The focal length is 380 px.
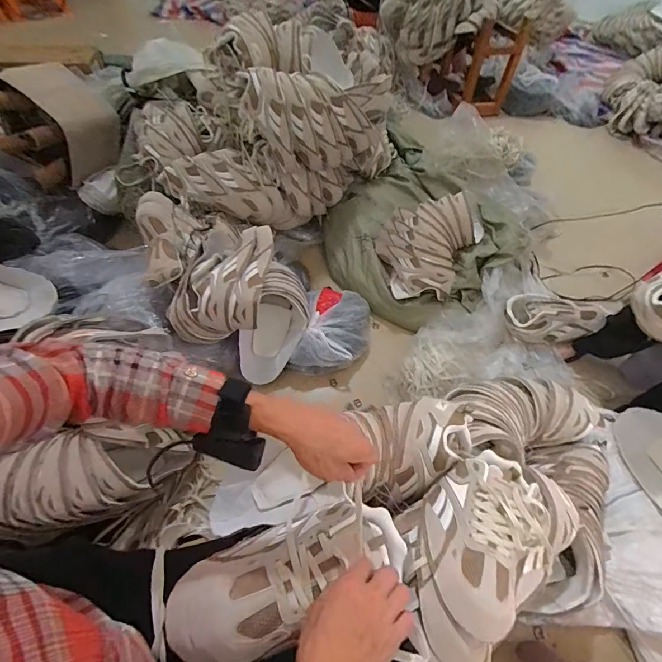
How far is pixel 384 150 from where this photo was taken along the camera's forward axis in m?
1.366

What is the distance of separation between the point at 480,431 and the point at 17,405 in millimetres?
657

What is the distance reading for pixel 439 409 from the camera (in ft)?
1.980

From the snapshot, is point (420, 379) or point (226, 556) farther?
point (420, 379)

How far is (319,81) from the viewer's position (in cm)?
103.6

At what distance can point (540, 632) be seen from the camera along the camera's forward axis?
0.712 m

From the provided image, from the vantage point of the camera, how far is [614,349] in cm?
99.3

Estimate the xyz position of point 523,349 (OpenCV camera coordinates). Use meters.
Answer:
(0.556, 0.054, 1.085)

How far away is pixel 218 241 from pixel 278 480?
57.0 centimetres

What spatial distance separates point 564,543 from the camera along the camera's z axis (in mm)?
561

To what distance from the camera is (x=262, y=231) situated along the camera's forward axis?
862 millimetres

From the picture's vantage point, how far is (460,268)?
1.104 metres

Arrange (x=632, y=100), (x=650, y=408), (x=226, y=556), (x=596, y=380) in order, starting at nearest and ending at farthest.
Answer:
(x=226, y=556), (x=650, y=408), (x=596, y=380), (x=632, y=100)

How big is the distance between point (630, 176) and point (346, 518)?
2305mm

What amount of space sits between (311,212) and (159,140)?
0.491m

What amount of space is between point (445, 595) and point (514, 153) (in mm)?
1436

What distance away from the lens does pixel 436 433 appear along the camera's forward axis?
0.573 metres

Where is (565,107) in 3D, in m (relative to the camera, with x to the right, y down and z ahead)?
(1.272, -1.211, 2.038)

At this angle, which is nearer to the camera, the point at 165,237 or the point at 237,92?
the point at 165,237

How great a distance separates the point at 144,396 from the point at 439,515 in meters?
0.414

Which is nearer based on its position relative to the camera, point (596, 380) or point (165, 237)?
point (165, 237)

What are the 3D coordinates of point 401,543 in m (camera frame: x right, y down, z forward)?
(0.088, 0.266, 0.471)

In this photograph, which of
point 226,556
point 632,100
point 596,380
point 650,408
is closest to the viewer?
point 226,556
